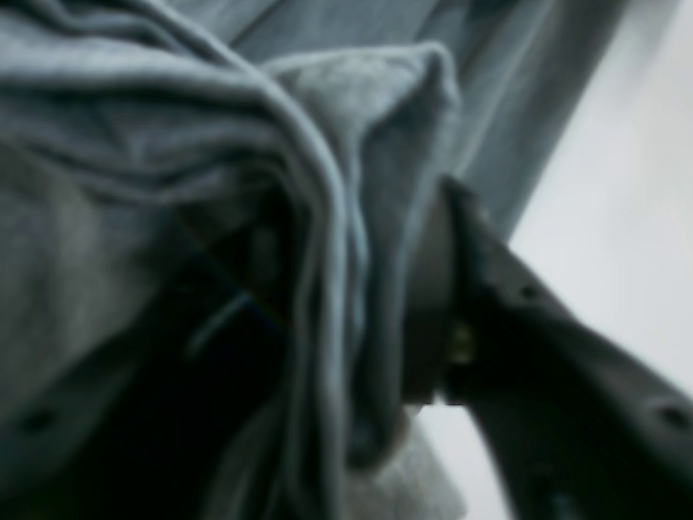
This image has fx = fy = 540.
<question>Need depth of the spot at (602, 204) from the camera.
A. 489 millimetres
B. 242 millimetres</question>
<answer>B.</answer>
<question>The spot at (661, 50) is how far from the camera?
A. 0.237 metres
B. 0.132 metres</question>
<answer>A.</answer>
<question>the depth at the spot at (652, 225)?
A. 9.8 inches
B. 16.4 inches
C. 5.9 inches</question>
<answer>A.</answer>
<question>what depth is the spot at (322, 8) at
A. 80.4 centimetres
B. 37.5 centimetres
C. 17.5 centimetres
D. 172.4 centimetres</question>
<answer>C.</answer>
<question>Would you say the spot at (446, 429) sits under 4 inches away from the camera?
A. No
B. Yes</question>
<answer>A.</answer>
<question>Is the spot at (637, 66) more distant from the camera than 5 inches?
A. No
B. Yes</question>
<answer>B.</answer>
